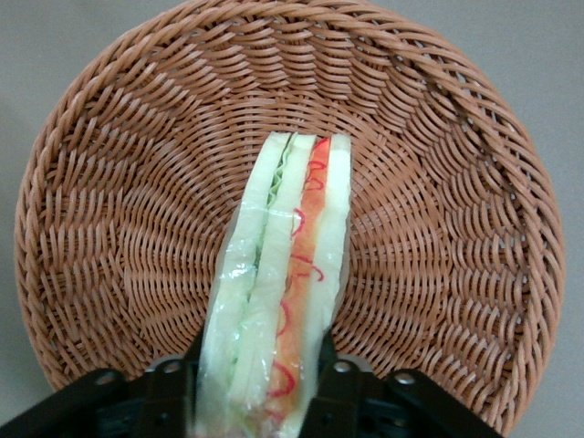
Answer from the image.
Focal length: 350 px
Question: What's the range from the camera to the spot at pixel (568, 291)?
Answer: Roughly 21.7 cm from the viewpoint.

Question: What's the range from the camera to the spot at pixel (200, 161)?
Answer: Roughly 22.5 cm from the viewpoint.

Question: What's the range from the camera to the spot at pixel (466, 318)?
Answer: Roughly 20.2 cm from the viewpoint.

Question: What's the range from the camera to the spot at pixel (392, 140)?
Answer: Roughly 20.7 cm from the viewpoint.

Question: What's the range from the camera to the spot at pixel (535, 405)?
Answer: Roughly 22.9 cm from the viewpoint.

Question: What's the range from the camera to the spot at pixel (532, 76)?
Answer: Roughly 20.4 cm from the viewpoint.

